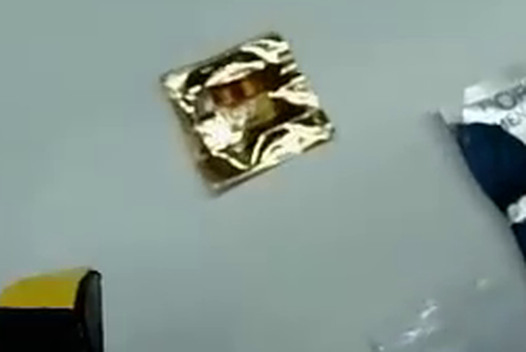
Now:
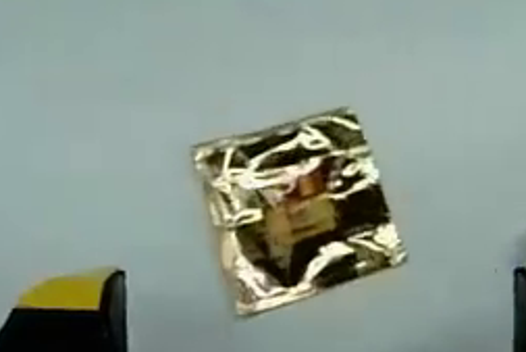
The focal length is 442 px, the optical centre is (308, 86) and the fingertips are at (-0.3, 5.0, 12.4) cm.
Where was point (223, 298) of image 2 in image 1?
[196, 182]
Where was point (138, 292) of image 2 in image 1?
[127, 192]
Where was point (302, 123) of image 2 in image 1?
[240, 47]
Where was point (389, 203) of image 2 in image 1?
[317, 93]
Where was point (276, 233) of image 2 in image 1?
[231, 126]
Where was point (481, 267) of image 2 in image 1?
[404, 135]
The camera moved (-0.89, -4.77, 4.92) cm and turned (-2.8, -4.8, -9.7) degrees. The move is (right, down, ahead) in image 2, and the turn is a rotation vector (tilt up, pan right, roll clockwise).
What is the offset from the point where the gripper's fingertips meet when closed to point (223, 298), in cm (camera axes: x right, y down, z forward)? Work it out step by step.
Same point in image 1: (196, 182)
Lens distortion: too large to triangulate
Estimated depth ≈ 13.7 cm
Right of the camera ≈ -2.9 cm
Down from the camera ≈ 7.3 cm
Offset = (right, down, depth) - fingertips = (-2.9, 7.3, 13.7) - (-0.3, 5.0, 12.4) = (-2.6, 2.3, 1.3) cm
Between the fingers? no
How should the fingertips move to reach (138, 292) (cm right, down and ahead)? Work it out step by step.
Same point in image 1: (127, 192)
Lens distortion: too large to triangulate
Estimated depth ≈ 13.3 cm
Right of the camera ≈ -5.9 cm
Down from the camera ≈ 7.1 cm
Offset = (right, down, depth) - fingertips = (-5.9, 7.1, 13.3) - (-0.3, 5.0, 12.4) = (-5.6, 2.1, 0.9) cm
Between the fingers? no
